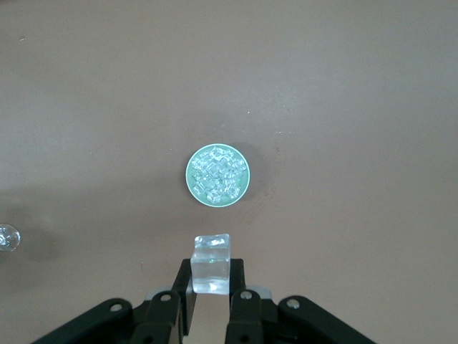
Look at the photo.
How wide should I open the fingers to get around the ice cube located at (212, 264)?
Roughly 0.020 metres
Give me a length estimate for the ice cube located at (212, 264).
Roughly 0.032 metres
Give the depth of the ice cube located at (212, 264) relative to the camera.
Roughly 0.143 metres
